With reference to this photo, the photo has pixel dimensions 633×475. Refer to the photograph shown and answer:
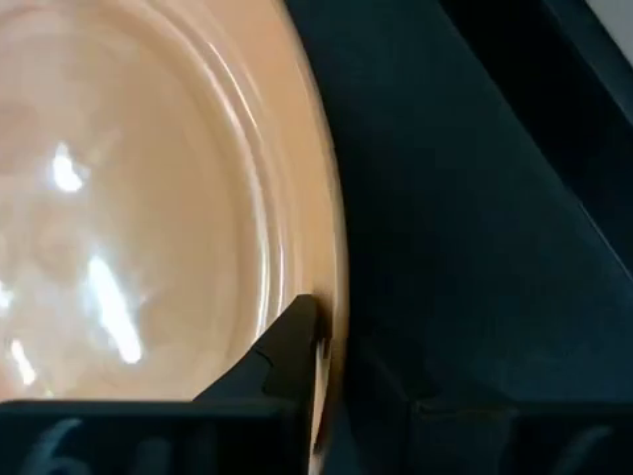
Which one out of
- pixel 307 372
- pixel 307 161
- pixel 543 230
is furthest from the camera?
pixel 543 230

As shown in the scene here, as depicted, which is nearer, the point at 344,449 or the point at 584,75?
the point at 584,75

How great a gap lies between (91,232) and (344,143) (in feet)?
0.30

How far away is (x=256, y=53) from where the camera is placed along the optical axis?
106 mm

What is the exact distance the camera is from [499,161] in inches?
5.44

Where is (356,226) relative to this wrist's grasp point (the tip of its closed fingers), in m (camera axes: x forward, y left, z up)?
(0.038, -0.010, 0.024)

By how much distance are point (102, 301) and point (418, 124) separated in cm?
12.2

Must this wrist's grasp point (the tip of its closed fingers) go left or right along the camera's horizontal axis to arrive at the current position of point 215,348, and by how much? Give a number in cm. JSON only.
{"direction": "left", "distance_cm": 3.5}

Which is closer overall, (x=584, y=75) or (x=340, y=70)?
(x=584, y=75)

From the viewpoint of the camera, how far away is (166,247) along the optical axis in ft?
0.44

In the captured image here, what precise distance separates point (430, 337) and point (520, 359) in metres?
0.03

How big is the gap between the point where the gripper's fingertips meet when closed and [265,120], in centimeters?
5.4

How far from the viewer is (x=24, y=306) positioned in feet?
0.50

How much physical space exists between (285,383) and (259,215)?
6.7 cm

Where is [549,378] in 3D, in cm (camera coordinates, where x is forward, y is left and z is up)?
(14.1, -7.5, -4.5)

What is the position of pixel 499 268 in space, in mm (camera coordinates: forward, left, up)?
(141, -59, -10)

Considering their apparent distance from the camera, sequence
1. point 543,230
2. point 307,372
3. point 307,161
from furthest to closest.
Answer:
point 543,230 > point 307,161 > point 307,372

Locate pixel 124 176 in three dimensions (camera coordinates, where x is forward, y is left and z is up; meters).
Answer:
(0.137, 0.063, 0.020)

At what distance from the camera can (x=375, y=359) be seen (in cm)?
7.3

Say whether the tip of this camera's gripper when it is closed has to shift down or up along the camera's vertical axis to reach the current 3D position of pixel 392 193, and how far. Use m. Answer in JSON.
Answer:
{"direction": "up", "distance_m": 0.035}

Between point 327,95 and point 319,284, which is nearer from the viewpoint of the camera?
point 319,284

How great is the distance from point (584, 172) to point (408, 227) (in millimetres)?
53

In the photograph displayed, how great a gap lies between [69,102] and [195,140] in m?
0.05

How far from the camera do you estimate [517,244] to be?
0.458 feet

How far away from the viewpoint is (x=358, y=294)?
0.15 meters

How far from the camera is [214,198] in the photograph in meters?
0.13

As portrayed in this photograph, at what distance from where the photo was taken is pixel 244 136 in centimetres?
11.9
